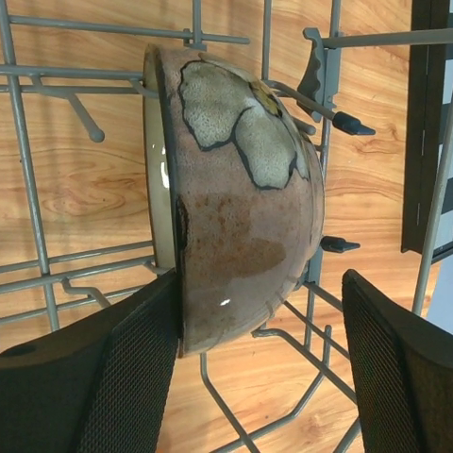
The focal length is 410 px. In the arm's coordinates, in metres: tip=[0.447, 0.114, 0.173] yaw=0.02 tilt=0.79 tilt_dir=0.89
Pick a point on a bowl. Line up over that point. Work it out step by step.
Bowl: at (232, 164)
Where the gripper would land: (264, 277)
Offset right in the image ≈ -0.014 m
Offset up in the image ≈ 0.043 m
Image right, in the arm's axes = (cos(yaw), sin(yaw)) = (cos(0.02), sin(0.02)) = (1.000, 0.020)
Image up, in the arm's axes = (-sin(yaw), cos(yaw)) = (-0.020, 1.000)
Move = offset right × image right + offset up × image up = -0.014 × (1.000, 0.020) + 0.043 × (-0.020, 1.000) = (-0.015, 0.043) m
New position = tip + move = (0.447, 0.114) + (-0.015, 0.043) = (0.432, 0.157) m
Distance to move = √((-0.015)² + 0.043²) = 0.046 m
Already lined up (within 0.02 m)? 0.046 ≥ 0.02, so no
